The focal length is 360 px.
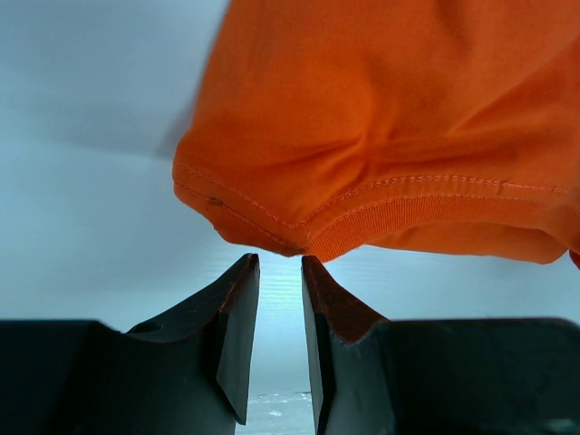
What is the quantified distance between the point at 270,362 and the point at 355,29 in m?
0.239

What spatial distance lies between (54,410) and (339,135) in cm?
12.5

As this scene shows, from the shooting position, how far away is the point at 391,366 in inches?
1.32

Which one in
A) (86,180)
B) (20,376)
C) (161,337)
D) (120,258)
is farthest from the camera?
(120,258)

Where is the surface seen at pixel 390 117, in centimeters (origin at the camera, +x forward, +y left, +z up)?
(13.9, -3.8, 4.1)

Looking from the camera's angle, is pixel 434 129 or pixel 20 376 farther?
pixel 434 129

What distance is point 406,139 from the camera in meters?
0.146

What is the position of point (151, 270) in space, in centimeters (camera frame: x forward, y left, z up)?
(20.1, 8.0, -2.7)

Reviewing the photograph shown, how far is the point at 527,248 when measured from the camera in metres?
0.216

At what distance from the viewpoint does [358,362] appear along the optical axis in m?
0.045

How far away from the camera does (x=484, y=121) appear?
0.143 m

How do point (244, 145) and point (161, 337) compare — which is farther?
point (244, 145)

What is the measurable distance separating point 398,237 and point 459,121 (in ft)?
0.248

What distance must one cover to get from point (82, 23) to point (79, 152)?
0.172 feet

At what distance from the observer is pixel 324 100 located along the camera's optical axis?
0.422 feet

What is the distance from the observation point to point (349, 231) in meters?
0.159

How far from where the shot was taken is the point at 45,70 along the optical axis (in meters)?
0.132

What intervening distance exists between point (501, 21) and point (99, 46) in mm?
142

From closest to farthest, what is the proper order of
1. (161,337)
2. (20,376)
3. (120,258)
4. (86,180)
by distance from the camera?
(20,376), (161,337), (86,180), (120,258)

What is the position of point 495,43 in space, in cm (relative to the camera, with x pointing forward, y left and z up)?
(11.9, -6.9, 6.1)

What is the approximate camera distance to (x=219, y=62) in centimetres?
13.5

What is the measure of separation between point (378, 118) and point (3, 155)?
157 mm

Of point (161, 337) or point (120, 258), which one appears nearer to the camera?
point (161, 337)
